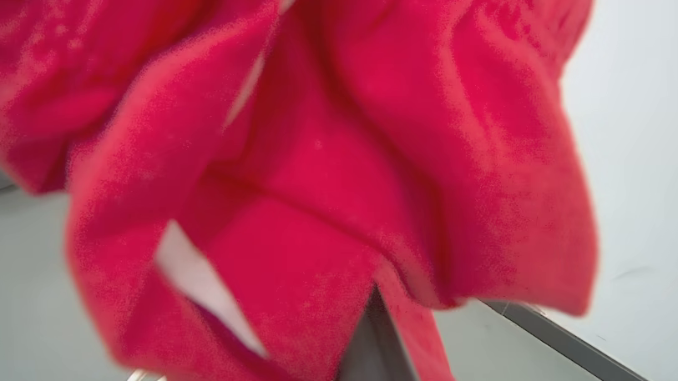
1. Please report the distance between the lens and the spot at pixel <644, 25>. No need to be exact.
39 centimeters
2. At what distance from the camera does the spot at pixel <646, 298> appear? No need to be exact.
48 centimeters
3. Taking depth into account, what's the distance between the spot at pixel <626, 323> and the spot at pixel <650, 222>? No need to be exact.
14 centimeters
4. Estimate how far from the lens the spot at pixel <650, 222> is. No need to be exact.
45 centimeters
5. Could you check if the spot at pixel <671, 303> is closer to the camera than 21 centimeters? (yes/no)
no
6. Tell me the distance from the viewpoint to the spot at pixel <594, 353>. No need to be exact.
55 centimeters
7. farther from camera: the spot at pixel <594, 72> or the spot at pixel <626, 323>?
the spot at pixel <626, 323>
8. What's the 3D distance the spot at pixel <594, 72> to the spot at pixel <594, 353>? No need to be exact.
35 centimeters
